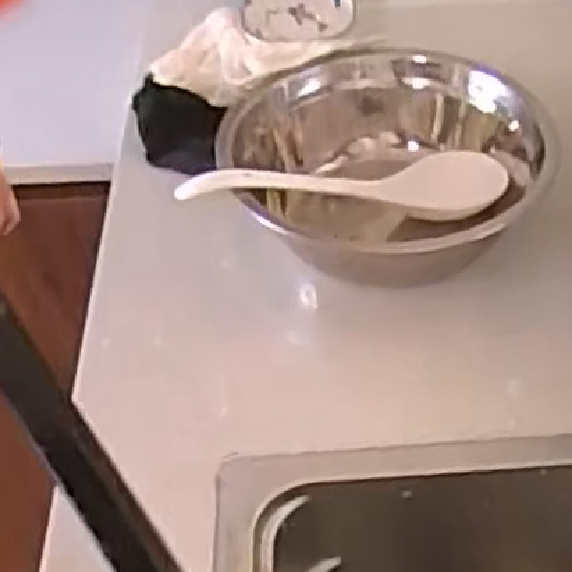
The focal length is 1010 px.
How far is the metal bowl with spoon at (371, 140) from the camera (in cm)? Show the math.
Opposite edges: (215, 166), (556, 166)
Actual span across the line of sight ≈ 22.1 cm
Span in pixels = 556 - 215 = 341 px
Depth = focal length × actual span / span in pixels = 1010 × 22.1 / 341 = 65.5 cm
